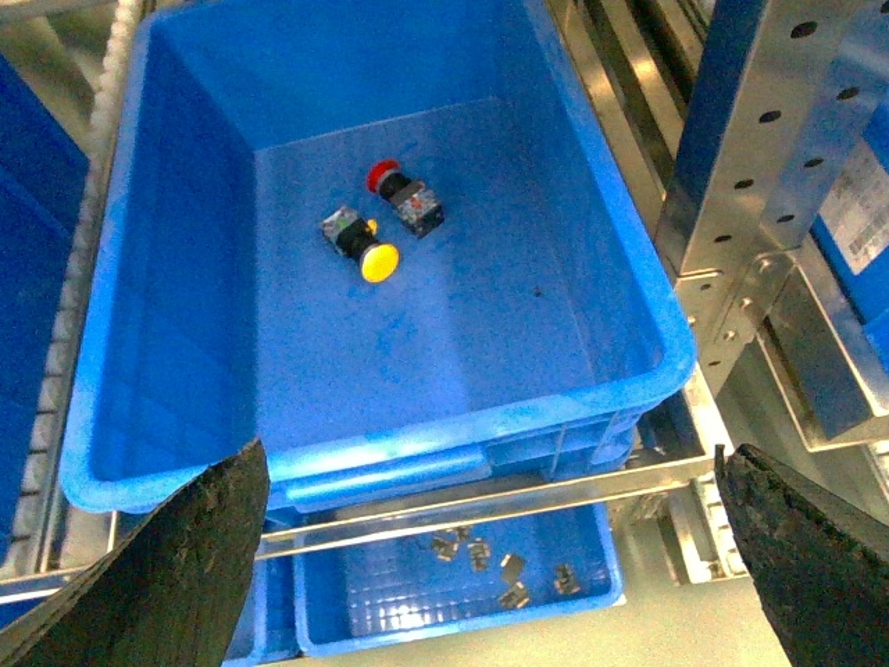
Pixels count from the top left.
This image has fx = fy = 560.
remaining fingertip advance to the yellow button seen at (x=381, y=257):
403 millimeters
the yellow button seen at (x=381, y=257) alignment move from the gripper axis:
68 millimeters left, 120 millimeters down
